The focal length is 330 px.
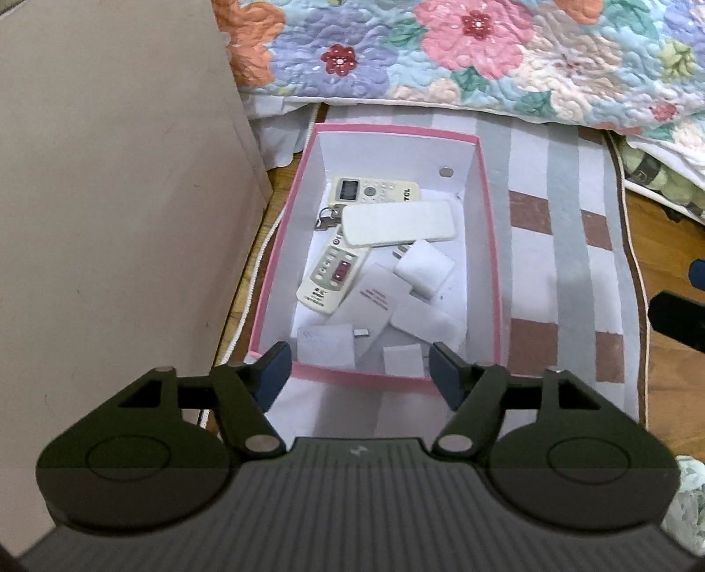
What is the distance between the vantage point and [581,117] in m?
0.34

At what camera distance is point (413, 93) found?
0.40m

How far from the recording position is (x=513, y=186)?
1.518 feet

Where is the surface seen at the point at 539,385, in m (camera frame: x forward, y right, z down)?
(0.089, 0.056, 0.031)

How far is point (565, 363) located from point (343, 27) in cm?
49.4

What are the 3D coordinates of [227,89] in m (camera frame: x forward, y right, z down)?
(0.294, -0.137, -0.207)

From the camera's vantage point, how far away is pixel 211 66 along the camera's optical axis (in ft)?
0.84

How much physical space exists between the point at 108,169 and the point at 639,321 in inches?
25.24

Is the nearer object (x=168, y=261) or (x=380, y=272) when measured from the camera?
(x=168, y=261)

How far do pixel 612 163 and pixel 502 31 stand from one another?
12.49 inches

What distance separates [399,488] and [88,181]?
248 mm

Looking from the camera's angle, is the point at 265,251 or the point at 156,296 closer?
the point at 156,296

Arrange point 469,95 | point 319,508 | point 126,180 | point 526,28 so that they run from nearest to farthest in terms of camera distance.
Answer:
point 319,508
point 126,180
point 526,28
point 469,95

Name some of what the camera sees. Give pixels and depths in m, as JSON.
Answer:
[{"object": "red screen", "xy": [343, 267], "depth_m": 0.409}, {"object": "beige board", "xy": [110, 198], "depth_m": 0.193}, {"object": "pink box", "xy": [491, 247], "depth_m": 0.306}, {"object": "cream remote", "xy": [375, 190], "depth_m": 0.454}]

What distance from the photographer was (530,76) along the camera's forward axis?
33.9 centimetres

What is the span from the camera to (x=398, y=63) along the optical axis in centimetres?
37.6

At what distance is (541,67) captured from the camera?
321 mm

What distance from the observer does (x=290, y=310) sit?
0.37 metres
